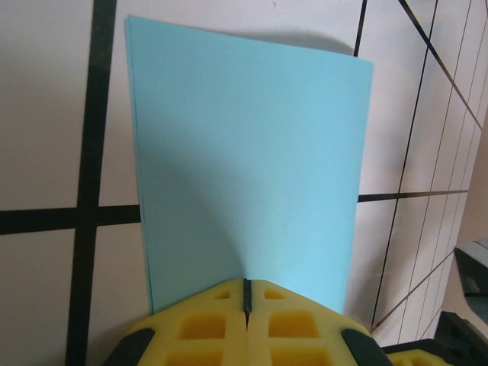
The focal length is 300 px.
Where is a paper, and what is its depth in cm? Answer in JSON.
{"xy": [249, 126], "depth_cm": 7.9}
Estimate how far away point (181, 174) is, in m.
0.07
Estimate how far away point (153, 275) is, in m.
0.07
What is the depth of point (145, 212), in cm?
6.3
